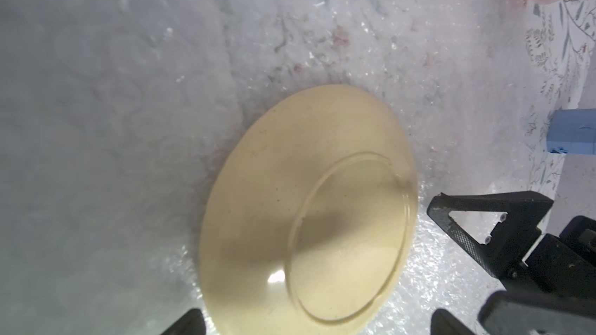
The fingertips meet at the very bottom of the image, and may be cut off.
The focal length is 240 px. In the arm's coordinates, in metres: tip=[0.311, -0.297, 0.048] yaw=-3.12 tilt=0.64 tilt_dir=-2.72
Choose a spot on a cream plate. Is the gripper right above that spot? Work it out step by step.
Cream plate: pixel (308, 228)
Spot straight below the gripper: (297, 289)
Offset right in the picture ≈ 0.007 m
Offset up in the picture ≈ 0.028 m
Picture right, in the arm's axes = (cos(yaw), sin(yaw)) = (cos(-3.12), sin(-3.12)) = (-1.000, -0.022)
Picture up, in the arm's axes = (-sin(yaw), cos(yaw)) = (0.022, -1.000)
Move = offset right × picture right + offset up × picture up = 0.007 × (-1.000, -0.022) + 0.028 × (0.022, -1.000) = (-0.006, -0.028) m
Target = tip + move = (0.311, -0.297) + (-0.006, -0.028) = (0.305, -0.325) m
Length of the move = √((-0.006)² + (-0.028)²) = 0.029 m
Lined up (within 0.02 m)? 0.029 ≥ 0.02, so no
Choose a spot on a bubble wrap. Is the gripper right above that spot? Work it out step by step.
Bubble wrap: pixel (146, 67)
Spot straight below the gripper: (297, 289)
Offset right in the picture ≈ -0.046 m
Offset up in the picture ≈ 0.090 m
Picture right, in the arm's axes = (cos(yaw), sin(yaw)) = (cos(-3.12), sin(-3.12)) = (-1.000, -0.022)
Picture up, in the arm's axes = (-sin(yaw), cos(yaw)) = (0.022, -1.000)
Move = offset right × picture right + offset up × picture up = -0.046 × (-1.000, -0.022) + 0.090 × (0.022, -1.000) = (0.048, -0.089) m
Target = tip + move = (0.311, -0.297) + (0.048, -0.089) = (0.359, -0.386) m
Length of the move = √(0.048² + (-0.089)²) = 0.101 m
Lined up (within 0.02 m)? 0.101 ≥ 0.02, so no
